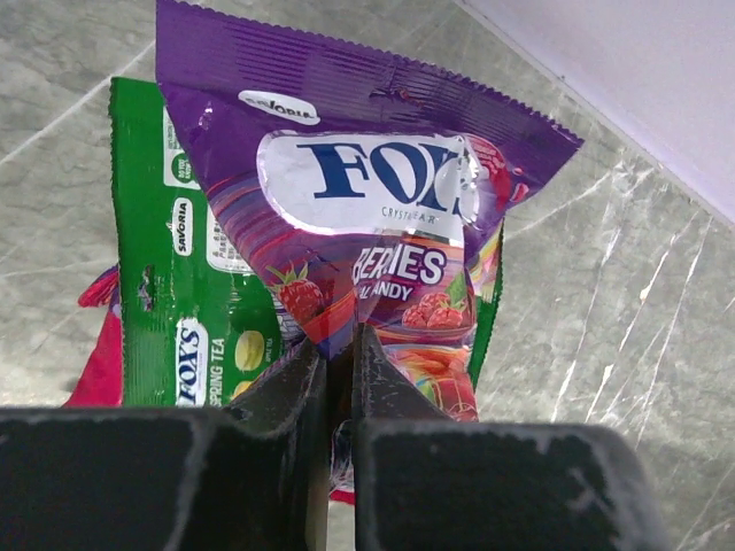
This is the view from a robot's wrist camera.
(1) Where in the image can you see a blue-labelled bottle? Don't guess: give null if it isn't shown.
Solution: null
(2) How much further from the lens than the spot at 668,59 is the spot at 563,327, in millimetres?
Solution: ~90 mm.
(3) What is the distance between the camera and the purple candy bag at 368,195, in millimetres? Don't guess: give null if it isn't shown.
Solution: ~119 mm.
(4) Tell me the distance between the camera and the spot at 410,266. (Unit: millimetres)
Solution: ~135 mm.
(5) Point to a green candy bag. Don't guess: give null if it isn't shown.
Solution: 172,287
